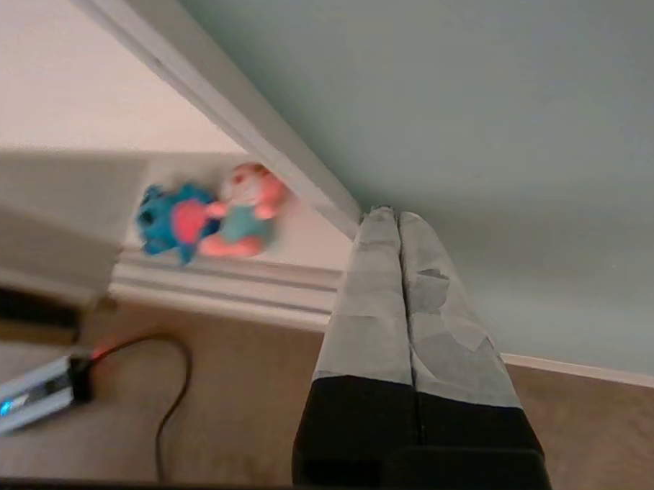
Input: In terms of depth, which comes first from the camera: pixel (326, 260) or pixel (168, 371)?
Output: Pixel (326, 260)
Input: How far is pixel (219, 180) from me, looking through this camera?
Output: 36 inches
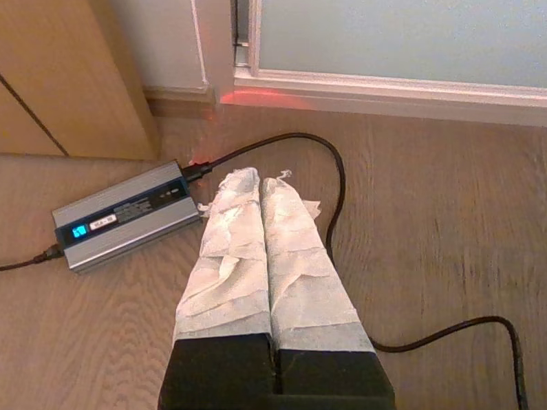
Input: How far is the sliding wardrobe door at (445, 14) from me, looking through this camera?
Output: 25 inches
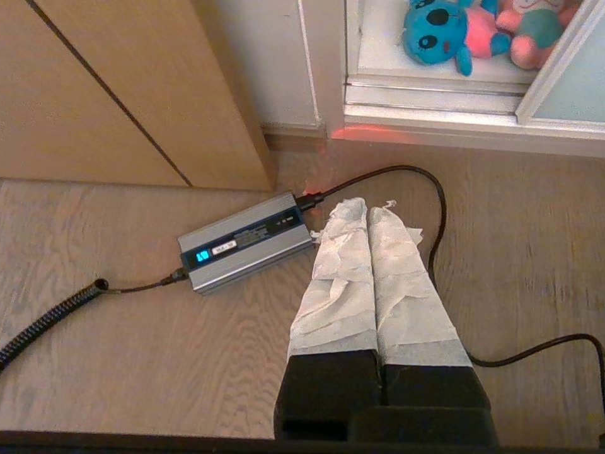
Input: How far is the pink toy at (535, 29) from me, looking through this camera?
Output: 27 inches
